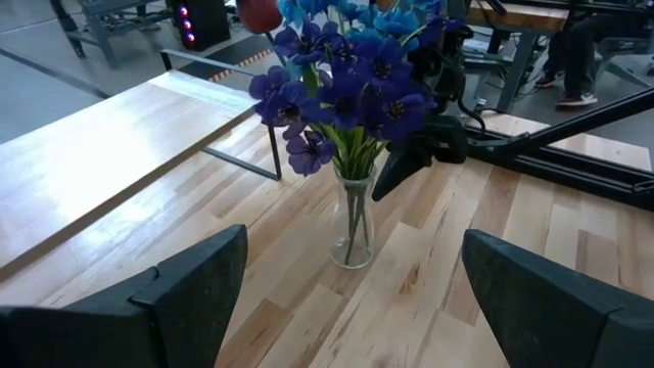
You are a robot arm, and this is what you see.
The lateral shift required before the jaws line up with the blue bloom at (312, 152) is 2.6 cm left.
Only counting the approach direction, the blue bloom at (312, 152) is forward of the fingertip plane by 18.3 cm.
